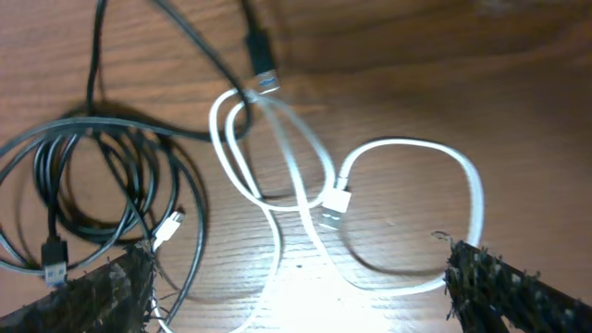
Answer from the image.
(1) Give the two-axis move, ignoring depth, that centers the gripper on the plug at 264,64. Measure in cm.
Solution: 2.1 left; 4.9 up
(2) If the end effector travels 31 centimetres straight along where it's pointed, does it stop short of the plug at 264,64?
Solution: no
